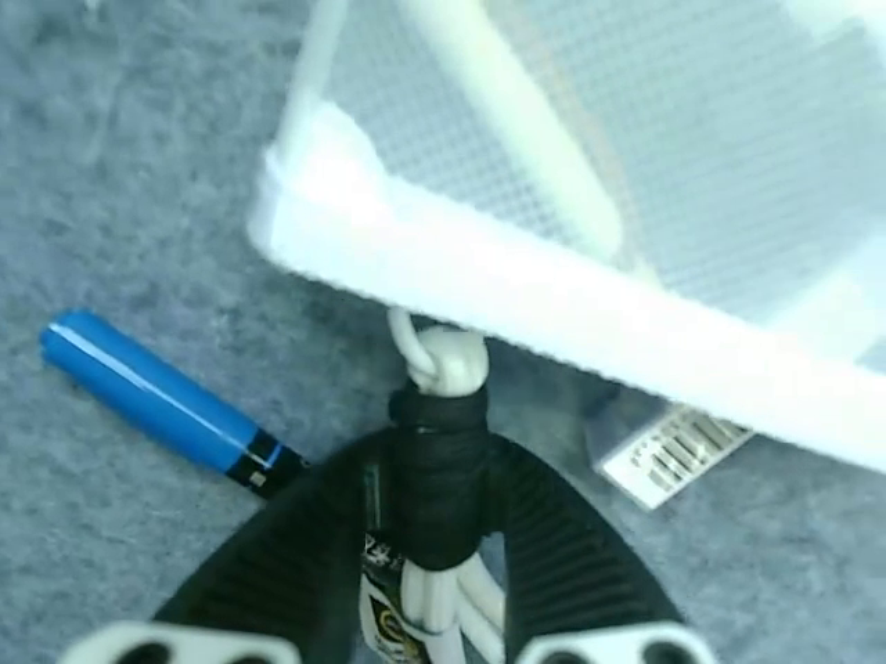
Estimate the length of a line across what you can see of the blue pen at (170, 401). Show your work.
True span ≈ 1.2 cm
Edge pixels: (149, 434), (187, 378)
Span in the image = √((187 − 149)² + (434 − 378)²) = 68 px
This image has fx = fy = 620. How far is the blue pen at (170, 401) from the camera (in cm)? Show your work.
Distance = focal length × true span ÷ span in the image = 620 × 1.2 ÷ 68 = 10.9 cm
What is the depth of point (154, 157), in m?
0.105
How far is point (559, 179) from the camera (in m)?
0.099
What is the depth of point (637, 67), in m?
0.097
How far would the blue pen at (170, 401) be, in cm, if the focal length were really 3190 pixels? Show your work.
Distance = focal length × true span ÷ span in the image = 3190 × 1.2 ÷ 68 = 56.3 cm
